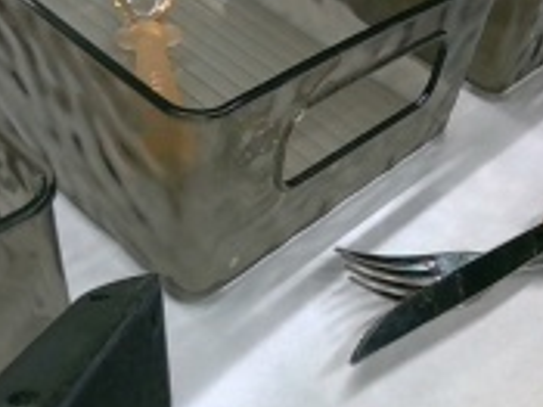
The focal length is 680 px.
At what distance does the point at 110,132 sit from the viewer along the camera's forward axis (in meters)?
0.194

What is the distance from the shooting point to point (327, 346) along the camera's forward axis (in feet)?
0.694

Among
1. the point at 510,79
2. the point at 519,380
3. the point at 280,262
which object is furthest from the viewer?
the point at 510,79

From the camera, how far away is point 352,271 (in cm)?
23.2

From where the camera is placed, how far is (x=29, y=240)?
14.2 cm

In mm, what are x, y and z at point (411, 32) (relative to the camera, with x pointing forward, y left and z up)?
(215, -45, 54)

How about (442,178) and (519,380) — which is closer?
(519,380)

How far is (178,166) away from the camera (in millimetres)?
176

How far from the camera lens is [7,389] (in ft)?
0.228

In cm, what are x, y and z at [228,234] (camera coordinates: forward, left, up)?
(20.4, 1.2, -1.0)

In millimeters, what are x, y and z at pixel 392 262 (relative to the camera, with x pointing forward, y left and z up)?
(235, -43, -21)

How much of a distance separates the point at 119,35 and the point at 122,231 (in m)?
0.115

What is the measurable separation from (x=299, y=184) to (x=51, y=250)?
0.090 metres

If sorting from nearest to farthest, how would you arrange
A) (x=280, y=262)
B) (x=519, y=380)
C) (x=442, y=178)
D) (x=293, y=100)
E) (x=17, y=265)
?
(x=17, y=265) → (x=293, y=100) → (x=519, y=380) → (x=280, y=262) → (x=442, y=178)

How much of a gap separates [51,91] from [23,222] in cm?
8.2

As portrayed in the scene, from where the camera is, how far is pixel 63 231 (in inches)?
9.27

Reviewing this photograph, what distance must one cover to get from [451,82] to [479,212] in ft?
0.171

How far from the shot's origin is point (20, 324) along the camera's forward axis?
0.515ft

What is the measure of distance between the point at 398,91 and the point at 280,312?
133mm

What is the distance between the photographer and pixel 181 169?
176 mm

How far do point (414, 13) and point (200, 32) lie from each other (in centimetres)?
13.8

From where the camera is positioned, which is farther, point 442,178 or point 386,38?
point 442,178
